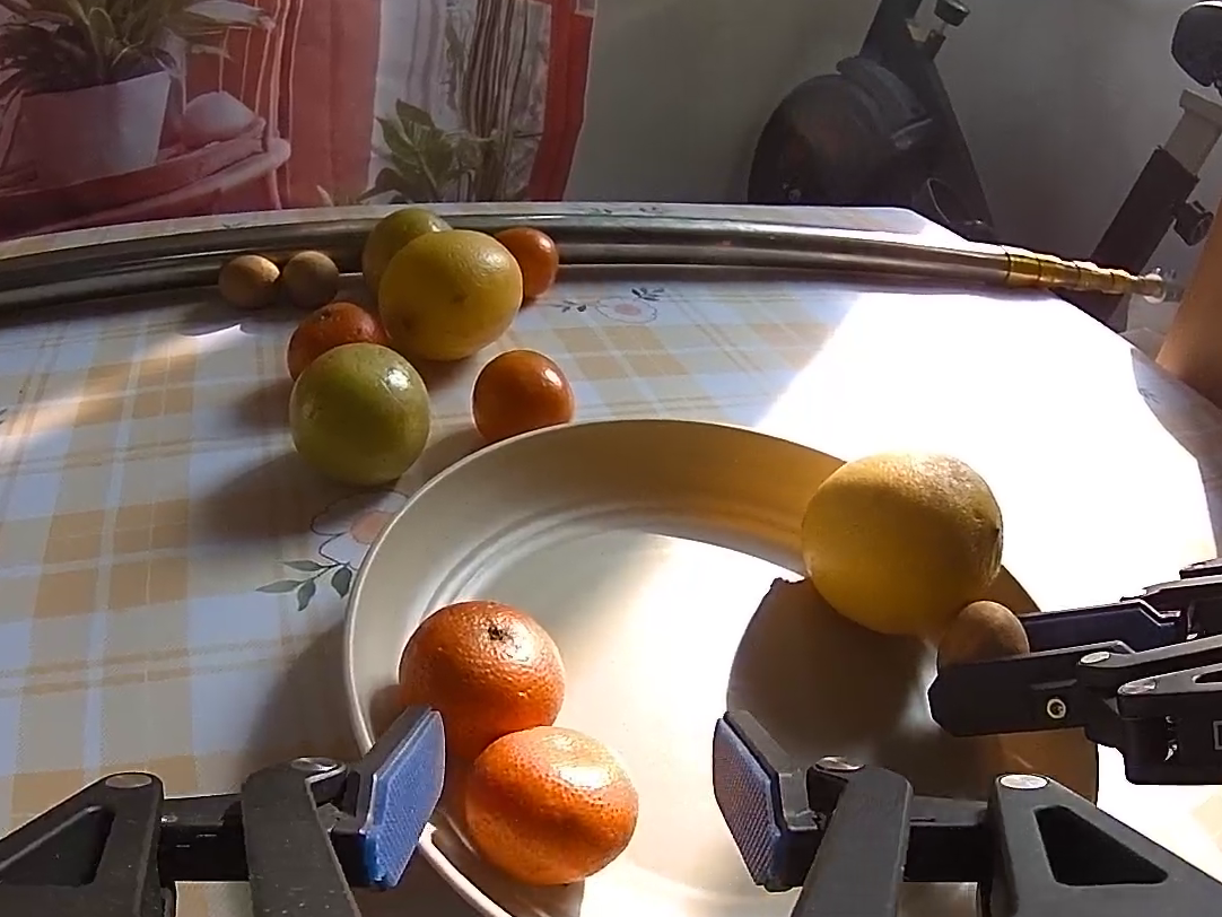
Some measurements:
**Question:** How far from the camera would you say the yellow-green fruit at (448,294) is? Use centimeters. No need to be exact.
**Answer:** 32cm or so.

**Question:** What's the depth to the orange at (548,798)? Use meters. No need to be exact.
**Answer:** The depth is 0.15m.

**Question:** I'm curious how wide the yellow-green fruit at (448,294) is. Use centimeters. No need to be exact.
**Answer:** That'd be about 6cm.

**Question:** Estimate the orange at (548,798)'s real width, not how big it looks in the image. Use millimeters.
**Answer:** Approximately 33mm.

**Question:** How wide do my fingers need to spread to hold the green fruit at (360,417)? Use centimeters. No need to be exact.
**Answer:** Roughly 4cm.

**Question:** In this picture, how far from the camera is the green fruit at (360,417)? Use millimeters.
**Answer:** 254mm, roughly.

